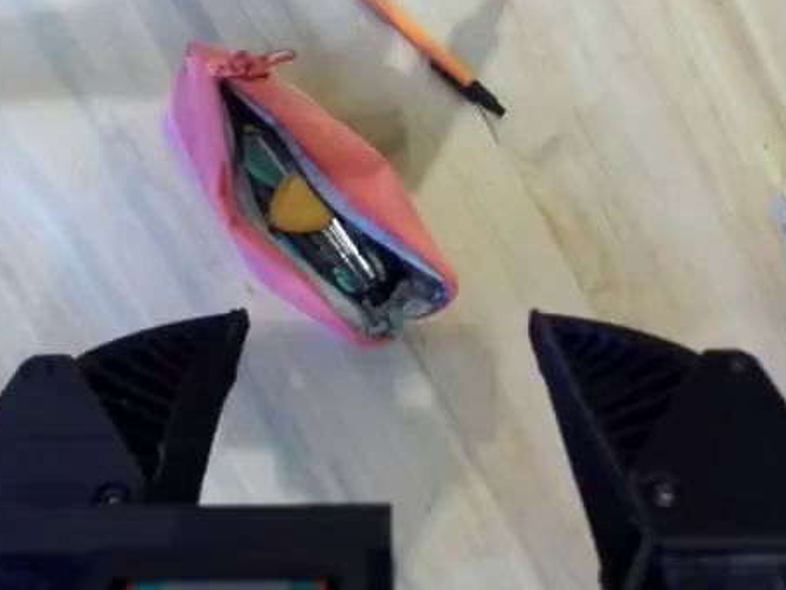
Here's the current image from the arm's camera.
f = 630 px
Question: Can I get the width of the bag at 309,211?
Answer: 10.3 cm.

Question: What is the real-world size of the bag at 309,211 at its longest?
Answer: 20.9 cm.

